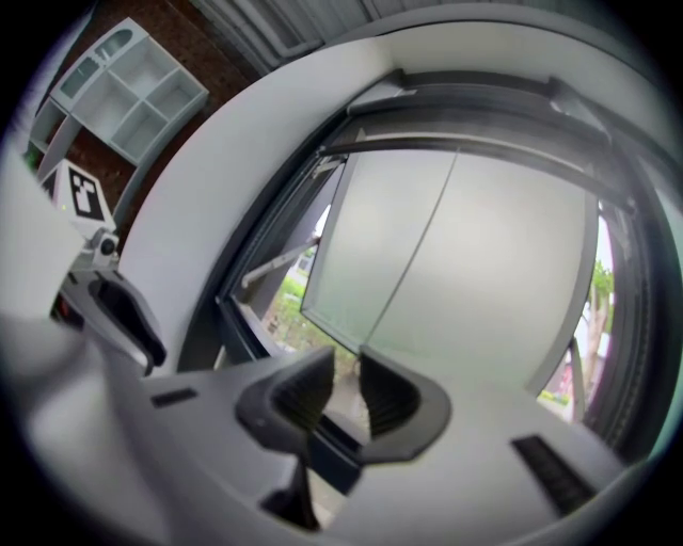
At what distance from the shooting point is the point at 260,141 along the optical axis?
1.173 feet

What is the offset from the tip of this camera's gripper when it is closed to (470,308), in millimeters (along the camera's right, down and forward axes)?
(319, 48, 232)

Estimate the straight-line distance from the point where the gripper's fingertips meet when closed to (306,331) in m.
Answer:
1.89

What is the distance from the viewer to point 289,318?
77.99 inches

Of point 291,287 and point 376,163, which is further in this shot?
point 291,287

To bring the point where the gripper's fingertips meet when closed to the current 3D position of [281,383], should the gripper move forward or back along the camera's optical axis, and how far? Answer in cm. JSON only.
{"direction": "back", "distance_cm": 5.1}

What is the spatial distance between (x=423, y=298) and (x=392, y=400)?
15.31 inches

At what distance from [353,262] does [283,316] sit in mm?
1832

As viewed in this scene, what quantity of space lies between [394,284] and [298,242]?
37.1 cm

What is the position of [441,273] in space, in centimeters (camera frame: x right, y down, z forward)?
(25.3, 1.3, 39.0)

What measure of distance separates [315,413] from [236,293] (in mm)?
439

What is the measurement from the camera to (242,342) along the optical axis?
0.865 feet

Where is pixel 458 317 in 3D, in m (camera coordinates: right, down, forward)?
(0.287, 0.124, 0.352)

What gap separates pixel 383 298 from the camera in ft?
1.55

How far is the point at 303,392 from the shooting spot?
0.07 meters

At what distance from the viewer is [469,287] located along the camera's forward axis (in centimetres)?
34.7

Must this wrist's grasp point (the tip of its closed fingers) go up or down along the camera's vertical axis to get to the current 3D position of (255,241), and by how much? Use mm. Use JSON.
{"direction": "up", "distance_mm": 126}

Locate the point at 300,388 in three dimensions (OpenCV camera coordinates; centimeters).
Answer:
(-2.3, 6.0, 6.7)

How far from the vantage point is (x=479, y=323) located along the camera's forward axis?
320 millimetres

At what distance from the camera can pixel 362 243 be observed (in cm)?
53.3

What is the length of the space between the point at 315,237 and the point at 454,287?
477 millimetres

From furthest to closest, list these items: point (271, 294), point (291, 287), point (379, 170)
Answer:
1. point (291, 287)
2. point (271, 294)
3. point (379, 170)

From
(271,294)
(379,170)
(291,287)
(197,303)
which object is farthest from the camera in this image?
(291,287)

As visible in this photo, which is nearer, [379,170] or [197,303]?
[197,303]

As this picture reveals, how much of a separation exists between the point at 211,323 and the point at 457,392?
0.73 metres

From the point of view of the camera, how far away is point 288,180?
0.43m

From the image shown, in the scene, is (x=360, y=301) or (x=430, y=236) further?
(x=360, y=301)
